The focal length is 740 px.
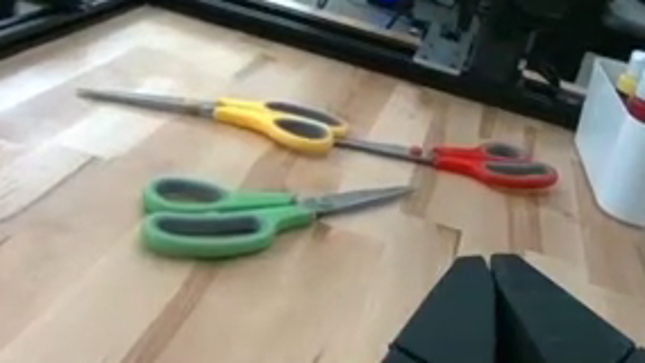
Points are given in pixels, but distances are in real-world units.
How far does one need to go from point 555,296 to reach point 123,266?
1.044 ft

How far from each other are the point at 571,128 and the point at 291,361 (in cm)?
46.6

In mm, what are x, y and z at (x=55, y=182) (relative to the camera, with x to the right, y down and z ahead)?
(-147, 0, 434)

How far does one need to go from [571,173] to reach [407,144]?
0.144 m

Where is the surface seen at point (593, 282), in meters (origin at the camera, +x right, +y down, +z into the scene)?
(0.171, 0.064, 0.449)

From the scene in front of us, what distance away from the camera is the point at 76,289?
357 millimetres

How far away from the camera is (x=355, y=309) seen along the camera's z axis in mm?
379

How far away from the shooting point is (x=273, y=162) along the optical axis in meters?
0.511

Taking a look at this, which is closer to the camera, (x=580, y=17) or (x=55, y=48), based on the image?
(x=55, y=48)

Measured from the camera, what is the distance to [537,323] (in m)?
0.080

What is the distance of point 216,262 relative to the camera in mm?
395

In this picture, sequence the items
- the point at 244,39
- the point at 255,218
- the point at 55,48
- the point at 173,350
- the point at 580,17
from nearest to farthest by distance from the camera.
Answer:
1. the point at 173,350
2. the point at 255,218
3. the point at 55,48
4. the point at 244,39
5. the point at 580,17

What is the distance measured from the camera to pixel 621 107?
1.755 ft

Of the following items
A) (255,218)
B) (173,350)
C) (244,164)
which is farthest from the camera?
(244,164)

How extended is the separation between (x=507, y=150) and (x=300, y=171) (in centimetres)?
20.1

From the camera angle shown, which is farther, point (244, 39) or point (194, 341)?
point (244, 39)

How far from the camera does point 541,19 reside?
687 mm

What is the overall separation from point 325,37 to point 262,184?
1.012 ft

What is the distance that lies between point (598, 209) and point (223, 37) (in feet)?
1.270

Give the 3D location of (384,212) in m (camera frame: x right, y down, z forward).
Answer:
(0.041, 0.020, 0.478)

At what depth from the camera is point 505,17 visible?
0.690 m

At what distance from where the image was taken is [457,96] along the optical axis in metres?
0.719

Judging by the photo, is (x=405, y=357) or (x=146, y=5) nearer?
(x=405, y=357)
